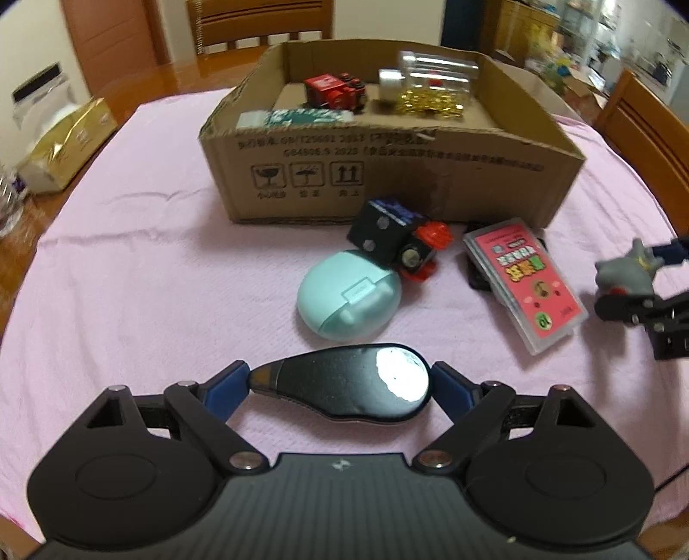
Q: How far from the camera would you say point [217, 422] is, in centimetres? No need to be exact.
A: approximately 7 cm
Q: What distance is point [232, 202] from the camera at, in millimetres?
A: approximately 203 mm
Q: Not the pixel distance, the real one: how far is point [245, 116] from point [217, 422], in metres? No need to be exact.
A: approximately 0.21 m
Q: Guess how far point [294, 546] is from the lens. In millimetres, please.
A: approximately 37 mm
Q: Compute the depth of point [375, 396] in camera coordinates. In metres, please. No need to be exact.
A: approximately 0.13 m
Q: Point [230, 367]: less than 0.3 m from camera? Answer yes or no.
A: yes
